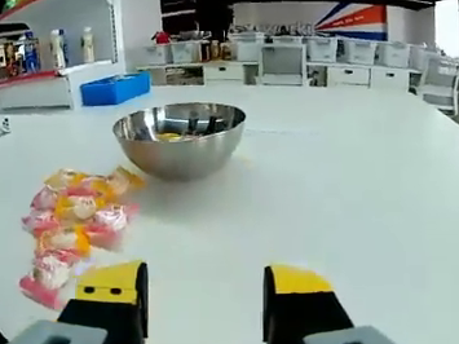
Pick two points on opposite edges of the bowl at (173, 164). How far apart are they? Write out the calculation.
Actual size ≈ 16.2 cm
Edges: (118, 141), (239, 141)
Size in the image = 239 - 118 = 121 px
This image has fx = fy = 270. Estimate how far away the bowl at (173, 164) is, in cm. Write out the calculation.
Depth = focal length × actual size / size in the image = 270 × 16.2 / 121 = 36.1 cm
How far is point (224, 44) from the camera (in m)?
2.73
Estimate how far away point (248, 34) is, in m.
2.36
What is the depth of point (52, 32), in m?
0.97
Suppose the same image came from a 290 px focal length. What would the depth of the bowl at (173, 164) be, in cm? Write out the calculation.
Depth = focal length × actual size / size in the image = 290 × 16.2 / 121 = 38.8 cm
